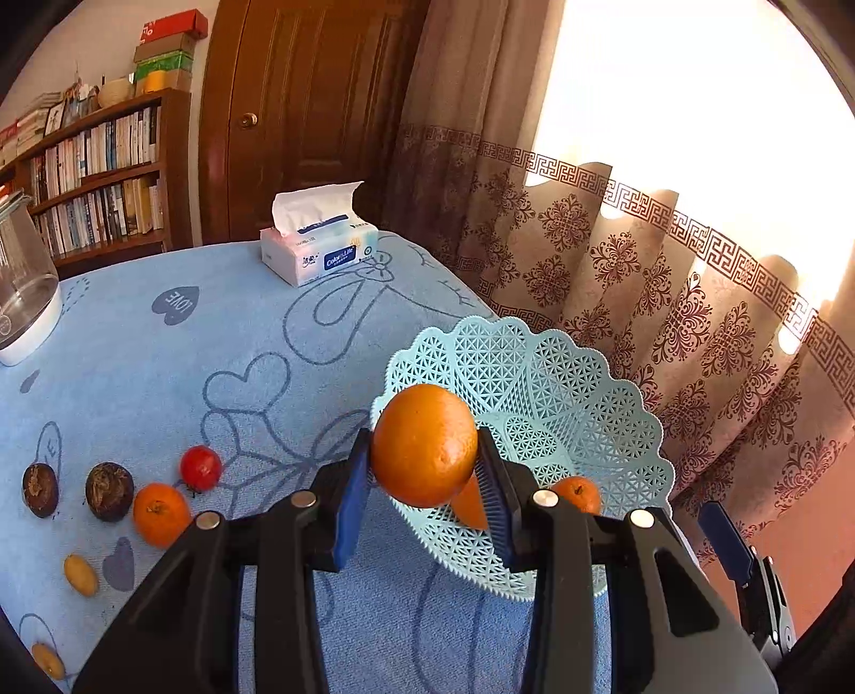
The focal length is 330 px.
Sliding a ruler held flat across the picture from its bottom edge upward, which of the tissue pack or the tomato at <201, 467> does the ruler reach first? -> the tomato
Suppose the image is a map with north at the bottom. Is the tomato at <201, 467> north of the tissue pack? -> yes
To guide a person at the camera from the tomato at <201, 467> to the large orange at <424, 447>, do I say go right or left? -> right
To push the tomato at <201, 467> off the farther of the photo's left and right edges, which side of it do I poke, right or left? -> left
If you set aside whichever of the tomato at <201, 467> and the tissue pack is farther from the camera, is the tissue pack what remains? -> no
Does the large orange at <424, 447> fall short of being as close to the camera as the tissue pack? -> no
